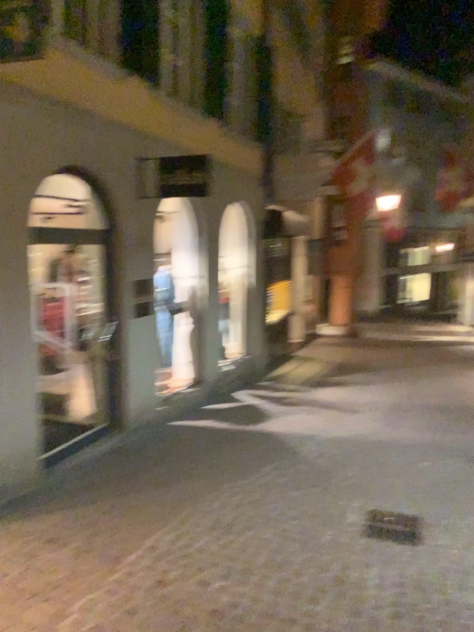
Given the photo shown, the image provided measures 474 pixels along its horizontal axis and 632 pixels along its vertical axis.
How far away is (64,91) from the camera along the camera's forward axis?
4180 mm

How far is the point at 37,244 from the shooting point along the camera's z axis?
4.28m

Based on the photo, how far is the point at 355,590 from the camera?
2.90 metres

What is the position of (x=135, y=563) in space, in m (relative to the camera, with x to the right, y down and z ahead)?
(-0.59, 1.49, 3.09)

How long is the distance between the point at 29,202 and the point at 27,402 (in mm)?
1534

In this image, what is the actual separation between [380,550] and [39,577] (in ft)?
6.79

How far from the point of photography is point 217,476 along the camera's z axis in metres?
4.59

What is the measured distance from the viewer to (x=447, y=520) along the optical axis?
151 inches

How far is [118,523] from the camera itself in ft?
11.8

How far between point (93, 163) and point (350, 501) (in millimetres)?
3695

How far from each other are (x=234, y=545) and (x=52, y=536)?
1178 millimetres

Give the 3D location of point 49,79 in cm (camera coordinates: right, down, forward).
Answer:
(-145, -178, 406)

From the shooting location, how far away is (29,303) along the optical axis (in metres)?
4.03

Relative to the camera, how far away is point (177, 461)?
16.1ft

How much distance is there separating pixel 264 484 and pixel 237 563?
1.35m

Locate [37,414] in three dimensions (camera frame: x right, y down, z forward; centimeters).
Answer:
(-161, 85, 423)

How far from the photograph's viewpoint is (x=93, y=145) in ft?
15.6
